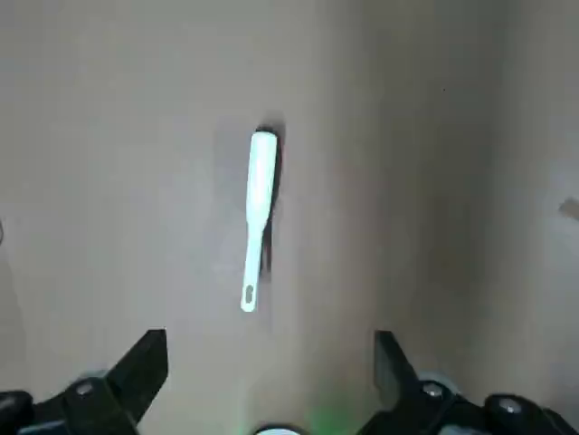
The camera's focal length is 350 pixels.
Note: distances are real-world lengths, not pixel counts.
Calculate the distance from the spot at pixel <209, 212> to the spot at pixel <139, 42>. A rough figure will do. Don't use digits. two hundred eighty-three millimetres
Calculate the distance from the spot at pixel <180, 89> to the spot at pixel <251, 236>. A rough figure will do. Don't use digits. two hundred fifty-seven millimetres
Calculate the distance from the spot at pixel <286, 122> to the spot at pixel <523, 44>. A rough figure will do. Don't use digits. three hundred eighty-five millimetres
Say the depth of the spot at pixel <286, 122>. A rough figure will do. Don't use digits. five hundred sixty-three millimetres
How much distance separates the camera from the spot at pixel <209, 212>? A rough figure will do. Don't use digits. five hundred ninety-seven millimetres
